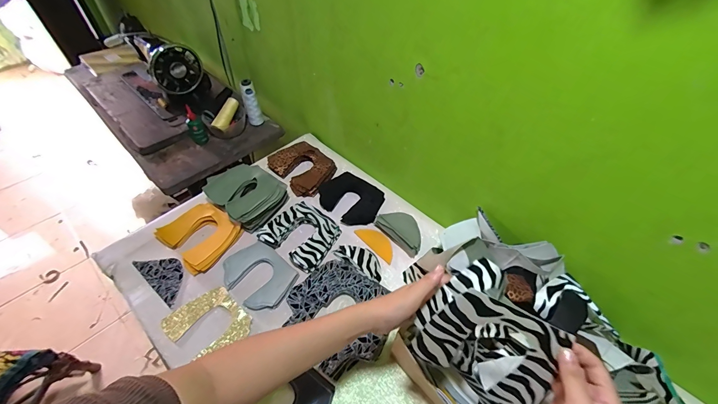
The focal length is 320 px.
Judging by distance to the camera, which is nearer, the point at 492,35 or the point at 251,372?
the point at 251,372

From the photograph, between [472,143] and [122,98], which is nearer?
[472,143]

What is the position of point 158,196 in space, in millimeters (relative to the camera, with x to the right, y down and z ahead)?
(-945, -25, 1505)

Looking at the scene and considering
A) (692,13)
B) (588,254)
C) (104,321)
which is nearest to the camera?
(692,13)

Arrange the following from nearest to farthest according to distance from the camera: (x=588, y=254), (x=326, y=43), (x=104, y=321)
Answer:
(x=588, y=254)
(x=326, y=43)
(x=104, y=321)

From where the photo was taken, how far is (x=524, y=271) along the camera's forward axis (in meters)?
0.556

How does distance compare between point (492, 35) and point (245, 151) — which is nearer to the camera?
point (492, 35)

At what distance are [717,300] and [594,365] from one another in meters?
0.296

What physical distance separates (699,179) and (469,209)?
13.68 inches

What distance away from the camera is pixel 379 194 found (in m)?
0.792

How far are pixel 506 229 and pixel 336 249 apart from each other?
359 millimetres

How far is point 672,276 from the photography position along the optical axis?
0.473 meters

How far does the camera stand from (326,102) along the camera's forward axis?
0.863 meters

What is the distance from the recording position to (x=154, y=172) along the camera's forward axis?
873 mm

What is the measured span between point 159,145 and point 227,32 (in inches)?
15.90

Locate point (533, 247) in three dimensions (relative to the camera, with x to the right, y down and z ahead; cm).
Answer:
(31.0, 8.0, 56.6)

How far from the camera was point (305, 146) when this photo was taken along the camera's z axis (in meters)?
0.888

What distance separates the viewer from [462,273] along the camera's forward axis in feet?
1.330

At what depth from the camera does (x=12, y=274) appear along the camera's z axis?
1398mm

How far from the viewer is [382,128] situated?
74.5 cm

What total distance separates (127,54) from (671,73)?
156.8 cm

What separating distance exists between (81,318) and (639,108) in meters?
1.818

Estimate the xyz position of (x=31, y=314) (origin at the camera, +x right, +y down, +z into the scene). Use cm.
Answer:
(-132.7, 45.6, 129.3)
